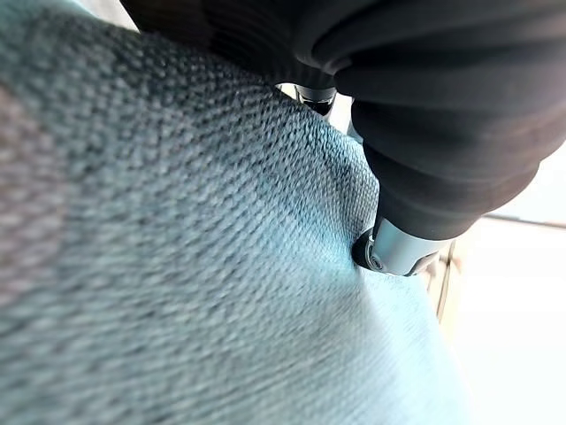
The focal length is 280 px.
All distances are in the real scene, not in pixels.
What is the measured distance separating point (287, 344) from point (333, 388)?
2.0 cm

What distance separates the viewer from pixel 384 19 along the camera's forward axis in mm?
42

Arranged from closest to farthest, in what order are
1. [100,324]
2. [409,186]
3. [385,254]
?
[100,324], [409,186], [385,254]

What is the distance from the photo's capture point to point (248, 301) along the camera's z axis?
0.062 meters

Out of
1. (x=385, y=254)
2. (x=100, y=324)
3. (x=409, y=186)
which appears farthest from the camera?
(x=385, y=254)

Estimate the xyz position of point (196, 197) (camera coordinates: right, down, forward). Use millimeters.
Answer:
(-19, -6, 56)

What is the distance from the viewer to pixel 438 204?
6.2 centimetres

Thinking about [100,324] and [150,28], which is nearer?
[100,324]

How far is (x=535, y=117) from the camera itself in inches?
1.75

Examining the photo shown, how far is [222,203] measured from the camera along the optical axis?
60 millimetres

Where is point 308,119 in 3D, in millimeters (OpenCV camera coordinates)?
(6, -34, 85)

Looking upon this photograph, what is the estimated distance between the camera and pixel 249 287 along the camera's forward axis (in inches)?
2.49

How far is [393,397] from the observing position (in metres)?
0.093

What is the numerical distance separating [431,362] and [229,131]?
127mm

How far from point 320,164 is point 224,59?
38 mm

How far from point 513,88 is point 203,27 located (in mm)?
64

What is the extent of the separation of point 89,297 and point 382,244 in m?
0.073

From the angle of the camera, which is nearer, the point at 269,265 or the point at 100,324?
the point at 100,324

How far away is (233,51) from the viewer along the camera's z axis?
0.233 feet

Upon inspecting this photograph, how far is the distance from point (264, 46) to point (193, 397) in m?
0.077

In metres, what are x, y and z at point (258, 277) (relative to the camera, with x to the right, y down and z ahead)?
(-0.007, 0.012, 0.066)

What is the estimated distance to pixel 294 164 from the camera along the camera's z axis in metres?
0.077
